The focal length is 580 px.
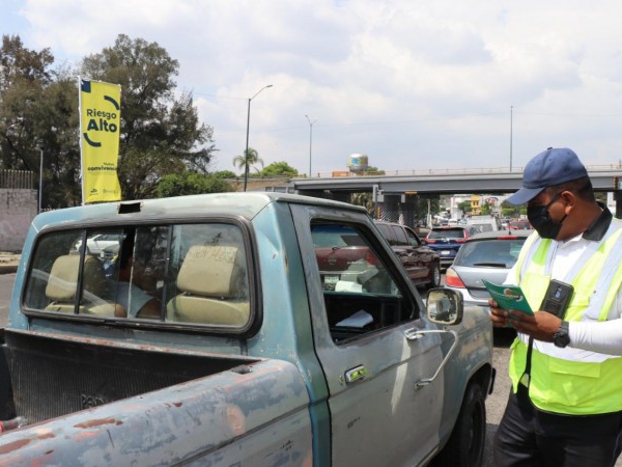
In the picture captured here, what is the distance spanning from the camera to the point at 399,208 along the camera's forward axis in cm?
6673

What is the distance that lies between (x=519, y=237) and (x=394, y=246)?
5.51 m

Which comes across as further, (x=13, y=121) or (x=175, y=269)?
(x=13, y=121)

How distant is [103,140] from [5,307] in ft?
14.6

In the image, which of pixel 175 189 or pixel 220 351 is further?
pixel 175 189

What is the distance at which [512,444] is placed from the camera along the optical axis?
106 inches

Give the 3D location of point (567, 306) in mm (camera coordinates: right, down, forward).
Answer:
(1052, 300, 2377)

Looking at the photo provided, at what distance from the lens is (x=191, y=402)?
1.65 m

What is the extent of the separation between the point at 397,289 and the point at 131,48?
39.9 metres

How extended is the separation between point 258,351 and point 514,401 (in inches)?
50.4

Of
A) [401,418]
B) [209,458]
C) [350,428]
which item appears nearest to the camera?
[209,458]

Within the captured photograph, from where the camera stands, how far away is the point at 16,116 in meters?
35.6

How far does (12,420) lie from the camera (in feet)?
9.47

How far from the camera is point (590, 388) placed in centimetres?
235

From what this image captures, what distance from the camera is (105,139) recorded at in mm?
13196

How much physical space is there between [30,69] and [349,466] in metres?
42.8

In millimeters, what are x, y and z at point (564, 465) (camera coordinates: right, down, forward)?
(1072, 980, 2451)

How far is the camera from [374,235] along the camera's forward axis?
2.97 m

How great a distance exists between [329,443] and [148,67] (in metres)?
40.0

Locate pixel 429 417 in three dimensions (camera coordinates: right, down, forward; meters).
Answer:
(0.60, 0.93, 2.93)

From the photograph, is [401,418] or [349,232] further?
[349,232]

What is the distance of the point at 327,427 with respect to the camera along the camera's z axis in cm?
206

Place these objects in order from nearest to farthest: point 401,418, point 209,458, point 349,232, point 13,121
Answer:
point 209,458 < point 401,418 < point 349,232 < point 13,121
